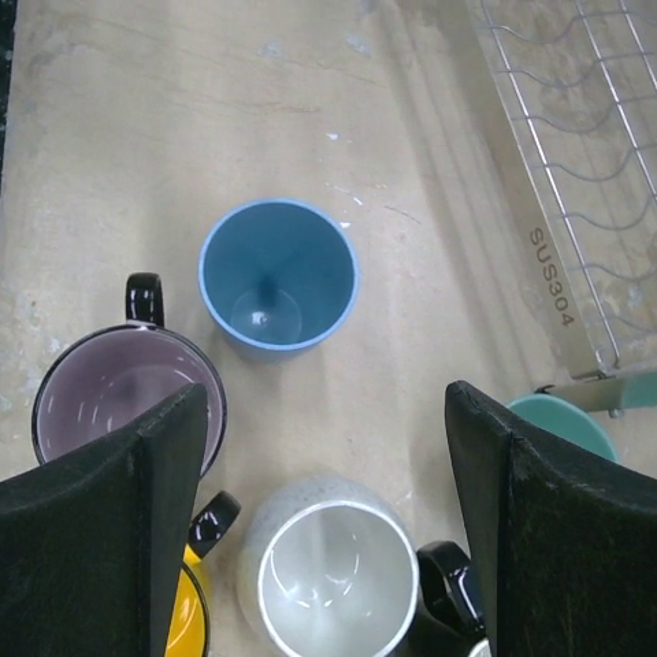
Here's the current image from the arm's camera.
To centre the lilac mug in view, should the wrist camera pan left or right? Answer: left
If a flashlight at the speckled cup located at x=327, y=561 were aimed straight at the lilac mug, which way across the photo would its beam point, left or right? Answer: left
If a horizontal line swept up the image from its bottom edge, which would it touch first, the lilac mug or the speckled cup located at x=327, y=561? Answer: the speckled cup
